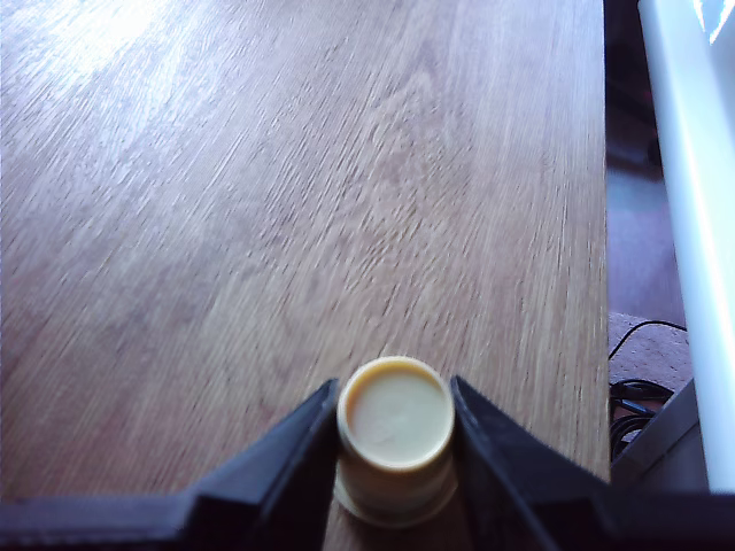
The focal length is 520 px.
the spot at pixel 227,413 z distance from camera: 145 mm
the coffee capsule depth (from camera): 107 mm
